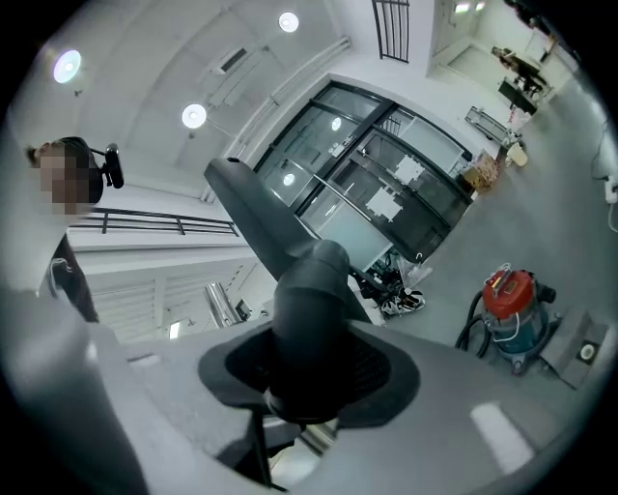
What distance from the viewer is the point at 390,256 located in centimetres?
269.3

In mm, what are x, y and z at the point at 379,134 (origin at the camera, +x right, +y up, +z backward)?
(1505, 2421, -2481)

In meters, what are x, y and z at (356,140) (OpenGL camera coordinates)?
(1.009, 2.295, -2.629)

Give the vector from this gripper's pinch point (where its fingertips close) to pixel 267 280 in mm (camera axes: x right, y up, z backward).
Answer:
(-934, -689, -3086)

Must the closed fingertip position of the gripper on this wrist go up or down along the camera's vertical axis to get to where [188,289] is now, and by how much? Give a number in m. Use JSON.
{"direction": "down", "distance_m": 0.779}

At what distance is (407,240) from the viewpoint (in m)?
2.41

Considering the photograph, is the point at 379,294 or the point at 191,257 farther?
the point at 379,294

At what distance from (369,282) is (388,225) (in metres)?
1.18

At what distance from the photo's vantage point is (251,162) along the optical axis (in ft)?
11.77

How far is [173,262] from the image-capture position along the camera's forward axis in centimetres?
150.1

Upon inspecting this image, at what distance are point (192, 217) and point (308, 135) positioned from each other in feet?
11.24

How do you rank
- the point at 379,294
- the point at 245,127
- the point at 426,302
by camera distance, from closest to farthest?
the point at 426,302
the point at 379,294
the point at 245,127

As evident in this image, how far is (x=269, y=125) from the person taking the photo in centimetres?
314.3

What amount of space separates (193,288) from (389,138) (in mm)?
5132

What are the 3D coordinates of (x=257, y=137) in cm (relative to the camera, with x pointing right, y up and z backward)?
(-141.6, 299.4, -328.6)

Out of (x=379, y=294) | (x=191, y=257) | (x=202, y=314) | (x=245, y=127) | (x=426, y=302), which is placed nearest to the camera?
(x=426, y=302)

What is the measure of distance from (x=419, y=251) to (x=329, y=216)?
1900mm

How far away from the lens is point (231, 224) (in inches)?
139.24

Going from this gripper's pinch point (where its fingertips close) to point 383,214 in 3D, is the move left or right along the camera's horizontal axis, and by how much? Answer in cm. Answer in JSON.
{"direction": "right", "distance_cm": 141.6}

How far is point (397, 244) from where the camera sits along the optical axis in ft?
8.13

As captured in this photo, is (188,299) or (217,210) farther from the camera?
(217,210)

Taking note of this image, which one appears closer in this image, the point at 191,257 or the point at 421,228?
the point at 191,257

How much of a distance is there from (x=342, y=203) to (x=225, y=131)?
361.8cm

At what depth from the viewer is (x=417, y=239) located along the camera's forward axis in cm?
233.9

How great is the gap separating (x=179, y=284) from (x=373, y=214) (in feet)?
12.64

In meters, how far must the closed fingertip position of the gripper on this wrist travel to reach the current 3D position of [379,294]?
2.40

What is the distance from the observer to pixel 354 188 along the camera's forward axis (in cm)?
275.3
